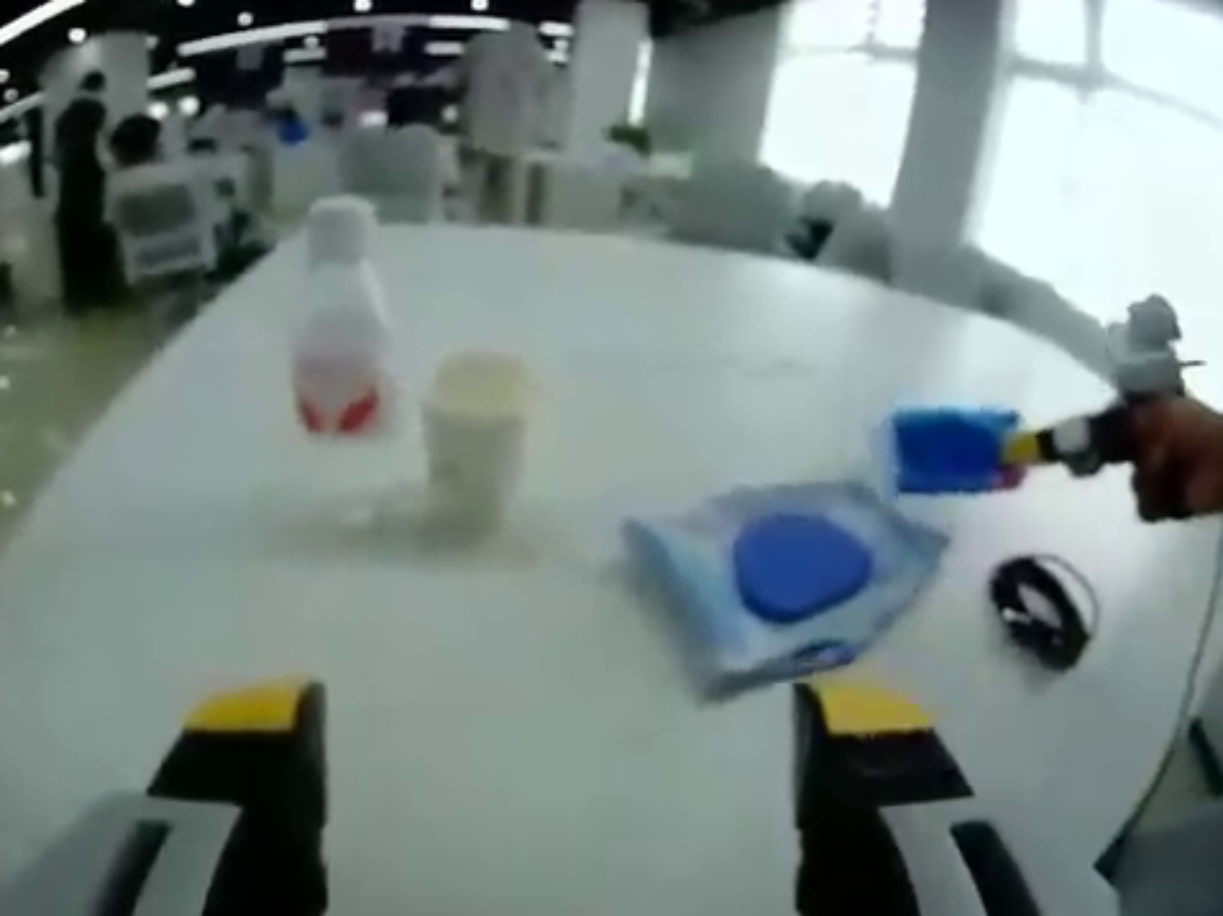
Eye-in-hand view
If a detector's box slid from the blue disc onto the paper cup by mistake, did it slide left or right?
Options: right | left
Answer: left
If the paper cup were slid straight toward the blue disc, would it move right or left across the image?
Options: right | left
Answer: right
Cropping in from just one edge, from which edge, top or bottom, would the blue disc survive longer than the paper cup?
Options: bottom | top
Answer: top
